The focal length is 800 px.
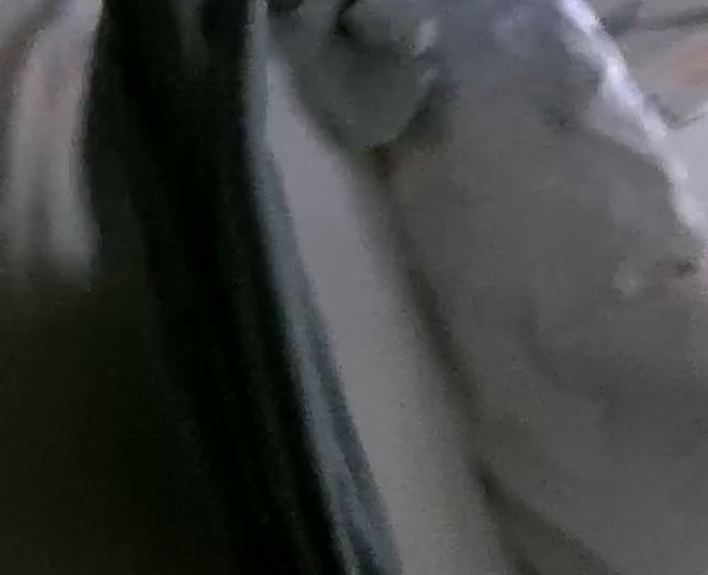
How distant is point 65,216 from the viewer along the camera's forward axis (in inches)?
14.80

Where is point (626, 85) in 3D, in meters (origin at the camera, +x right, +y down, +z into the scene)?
(0.329, -0.260, 0.941)

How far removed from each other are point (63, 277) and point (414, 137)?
544 millimetres

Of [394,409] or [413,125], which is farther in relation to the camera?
[413,125]

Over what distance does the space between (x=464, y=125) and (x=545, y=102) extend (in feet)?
0.324

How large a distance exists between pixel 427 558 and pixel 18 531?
369 millimetres

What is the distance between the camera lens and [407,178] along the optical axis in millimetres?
839

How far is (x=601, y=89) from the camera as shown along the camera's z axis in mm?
886

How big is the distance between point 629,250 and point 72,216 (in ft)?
2.005

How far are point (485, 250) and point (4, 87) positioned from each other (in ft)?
1.762

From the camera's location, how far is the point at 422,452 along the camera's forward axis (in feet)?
2.140

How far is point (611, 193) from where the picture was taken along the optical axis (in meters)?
0.834

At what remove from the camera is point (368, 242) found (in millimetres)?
729

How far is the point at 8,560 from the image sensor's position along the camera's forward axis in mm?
265

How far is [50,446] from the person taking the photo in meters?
0.309

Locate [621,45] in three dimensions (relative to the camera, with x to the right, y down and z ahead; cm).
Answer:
(48.6, -46.8, 141.3)

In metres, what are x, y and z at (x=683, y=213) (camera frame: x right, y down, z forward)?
(0.371, -0.095, 0.868)

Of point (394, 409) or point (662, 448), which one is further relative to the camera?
point (662, 448)

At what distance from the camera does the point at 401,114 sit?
763 mm

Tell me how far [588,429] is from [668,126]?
868mm
